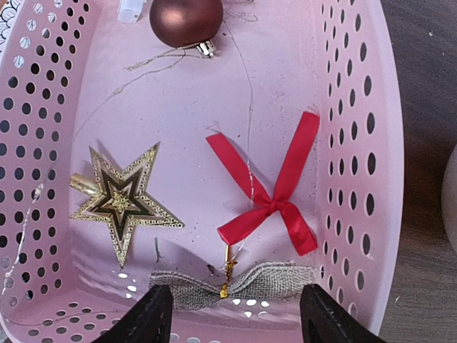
claw tip to the pink basket @ [318, 55] distance:
0.155 meters
offset to the brown ball @ [181, 23], gripper frame:
Left: 0.032 meters; up: 0.117 meters; forward: 0.088 meters
fingertip-to-burlap bow @ [272, 280] distance:
0.060 meters
finger-to-gold star @ [119, 203] gap:
0.114 meters
the red bow @ [243, 225] offset from fingertips along pointing direction:
0.054 meters
the red bow @ [243, 225] horizontal offset from tool tip:
Right: 0.005 meters
